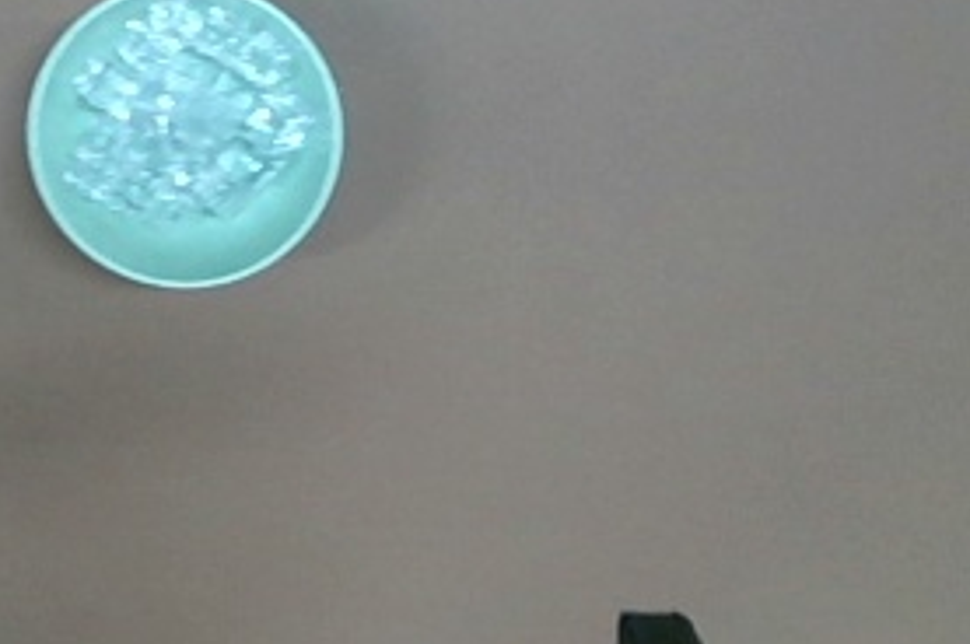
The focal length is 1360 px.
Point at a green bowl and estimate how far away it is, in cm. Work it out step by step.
Location: (197, 250)
Edges: (29, 134), (341, 134)
Size in the image = 341 - 29 = 312 px
Actual size ~ 13.5 cm
Distance from the camera = focal length * actual size / size in the image = 1360 * 13.5 / 312 = 58.8 cm
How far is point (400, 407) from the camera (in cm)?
65.6
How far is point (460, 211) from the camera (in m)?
0.644
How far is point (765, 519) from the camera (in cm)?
67.4
